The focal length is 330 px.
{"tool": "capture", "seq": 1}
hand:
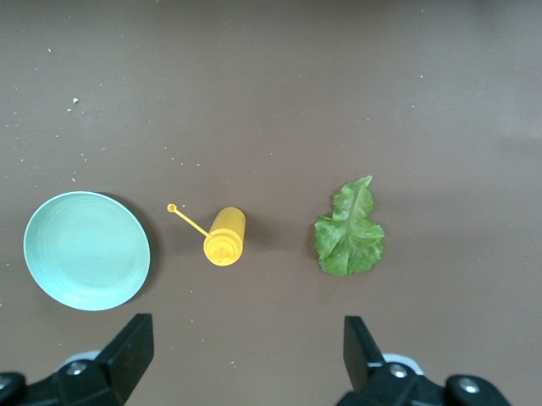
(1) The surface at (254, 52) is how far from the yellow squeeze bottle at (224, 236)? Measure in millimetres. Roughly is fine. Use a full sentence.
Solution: Taking depth into account, the yellow squeeze bottle at (224, 236) and the surface at (254, 52) are 285 millimetres apart.
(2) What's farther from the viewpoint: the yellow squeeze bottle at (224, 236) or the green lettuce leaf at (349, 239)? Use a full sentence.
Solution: For the yellow squeeze bottle at (224, 236) versus the green lettuce leaf at (349, 239), the deeper object is the green lettuce leaf.
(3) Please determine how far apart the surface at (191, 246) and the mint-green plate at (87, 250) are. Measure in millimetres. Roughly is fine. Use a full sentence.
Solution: In the real scene, the surface at (191, 246) and the mint-green plate at (87, 250) are separated by 171 millimetres, point to point.
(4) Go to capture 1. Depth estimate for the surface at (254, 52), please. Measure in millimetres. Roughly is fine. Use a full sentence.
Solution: Along the camera's viewing axis, the surface at (254, 52) is 489 millimetres out.
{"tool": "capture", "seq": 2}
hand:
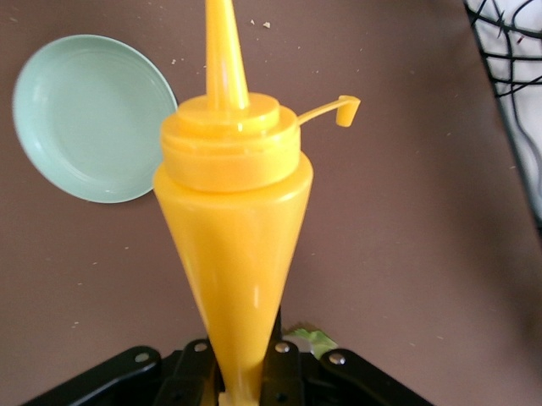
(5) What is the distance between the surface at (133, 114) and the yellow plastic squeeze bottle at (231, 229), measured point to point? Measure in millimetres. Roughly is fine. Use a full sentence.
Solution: The segment joining the surface at (133, 114) and the yellow plastic squeeze bottle at (231, 229) has a length of 400 millimetres.
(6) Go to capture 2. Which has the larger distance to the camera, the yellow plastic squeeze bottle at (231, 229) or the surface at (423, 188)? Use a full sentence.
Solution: Between the yellow plastic squeeze bottle at (231, 229) and the surface at (423, 188), the one lying at greater depth is the surface at (423, 188).
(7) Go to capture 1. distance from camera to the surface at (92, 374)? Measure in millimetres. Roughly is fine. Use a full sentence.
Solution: The estimated depth of the surface at (92, 374) from the camera is 104 millimetres.
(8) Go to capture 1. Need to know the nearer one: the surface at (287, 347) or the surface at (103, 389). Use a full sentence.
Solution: Of the surface at (103, 389) and the surface at (287, 347), the one nearer the lens is the surface at (103, 389).
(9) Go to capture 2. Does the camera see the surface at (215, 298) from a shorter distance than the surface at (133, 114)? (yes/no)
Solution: Yes.
